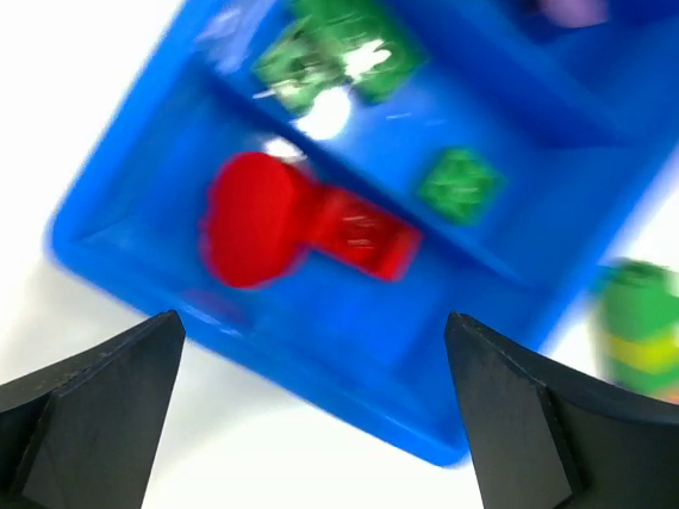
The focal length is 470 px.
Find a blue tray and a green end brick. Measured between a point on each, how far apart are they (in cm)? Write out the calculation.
Blue tray: at (579, 113), depth ≈ 21.6 cm
Green end brick: at (462, 185), depth ≈ 25.3 cm
Difference in the image plane ≈ 5.2 cm
Depth difference = 25.3 - 21.6 = 3.7 cm
Straight-line distance = √(difference in the image plane² + depth difference²) = √(5.2² + 3.7²) = 6.4 cm
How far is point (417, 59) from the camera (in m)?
0.239
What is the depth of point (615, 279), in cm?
28.4
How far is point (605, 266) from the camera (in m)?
0.202
